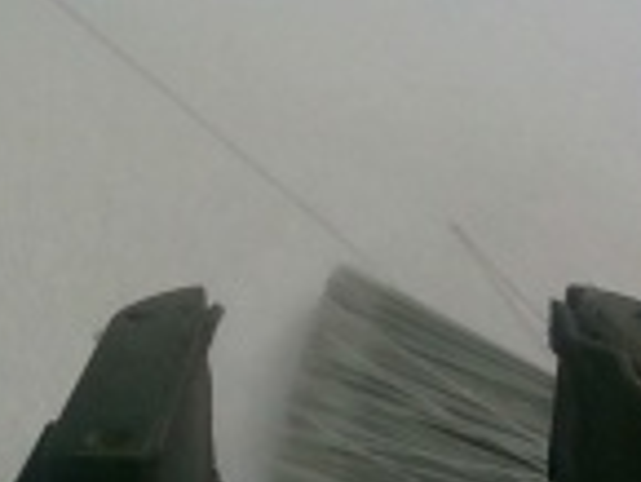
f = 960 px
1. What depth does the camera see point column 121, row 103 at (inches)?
Roughly 8 inches.
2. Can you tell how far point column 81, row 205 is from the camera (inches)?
Looks like 8 inches.
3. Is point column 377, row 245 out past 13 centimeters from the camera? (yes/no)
yes
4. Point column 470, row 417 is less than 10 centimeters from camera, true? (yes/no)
no
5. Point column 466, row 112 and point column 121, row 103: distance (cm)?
That's roughly 7 centimeters.
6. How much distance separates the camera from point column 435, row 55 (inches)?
Depth: 9 inches.
